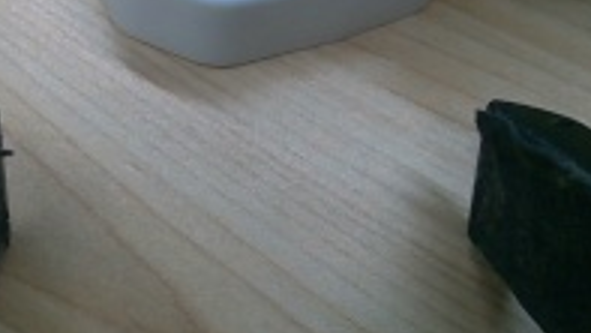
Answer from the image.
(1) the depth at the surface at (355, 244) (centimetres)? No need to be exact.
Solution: 11 cm
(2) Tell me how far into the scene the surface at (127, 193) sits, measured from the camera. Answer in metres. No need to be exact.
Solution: 0.11 m
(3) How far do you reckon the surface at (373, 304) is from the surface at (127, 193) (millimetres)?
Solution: 42 mm
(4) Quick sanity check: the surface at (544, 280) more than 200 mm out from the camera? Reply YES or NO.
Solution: NO
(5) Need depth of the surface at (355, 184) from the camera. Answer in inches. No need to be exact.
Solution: 4 in
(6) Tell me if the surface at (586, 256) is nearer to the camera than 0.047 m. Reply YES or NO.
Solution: NO
